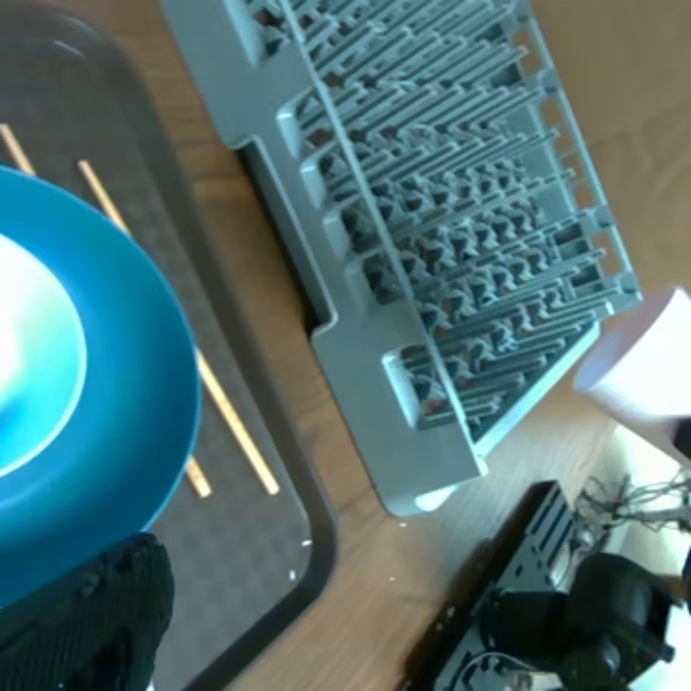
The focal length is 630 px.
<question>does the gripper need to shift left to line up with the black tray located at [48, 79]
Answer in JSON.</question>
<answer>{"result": true}</answer>
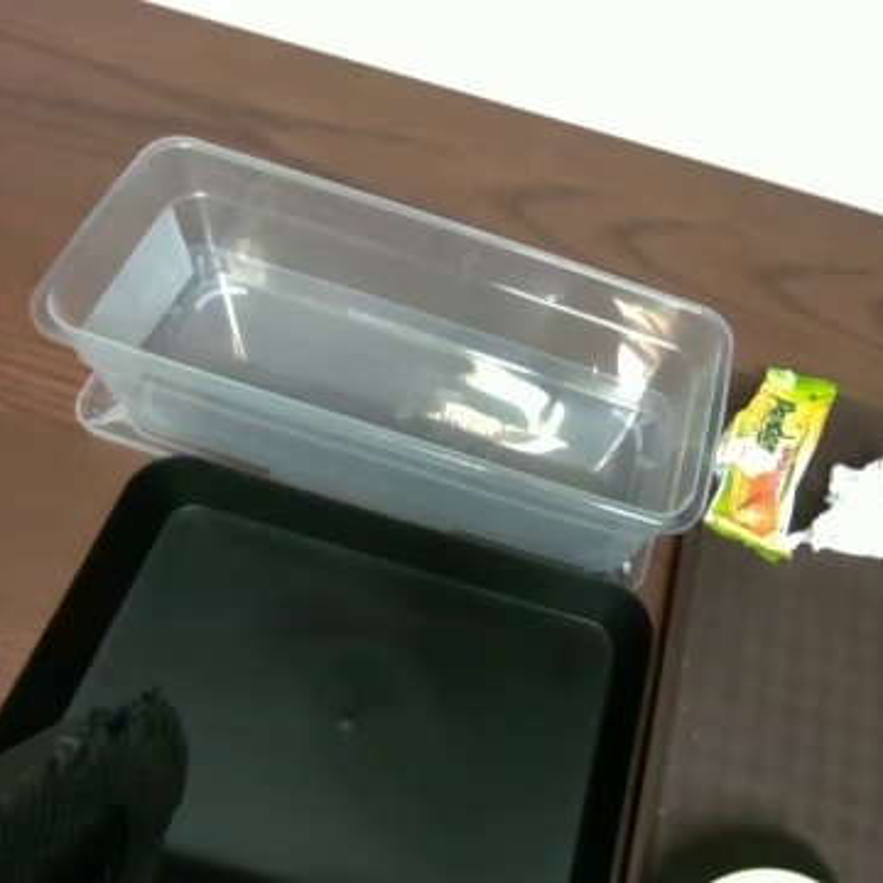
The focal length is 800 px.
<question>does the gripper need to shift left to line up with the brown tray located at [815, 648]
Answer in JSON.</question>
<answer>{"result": false}</answer>
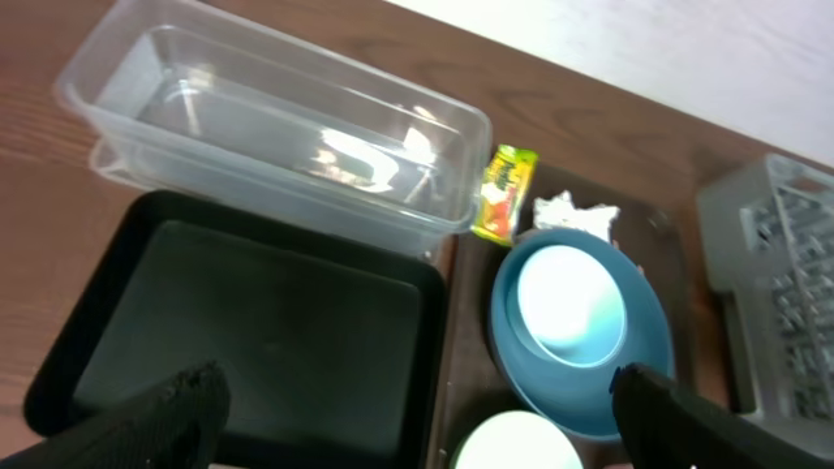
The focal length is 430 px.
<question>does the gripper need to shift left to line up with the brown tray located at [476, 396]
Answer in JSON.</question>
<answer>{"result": false}</answer>
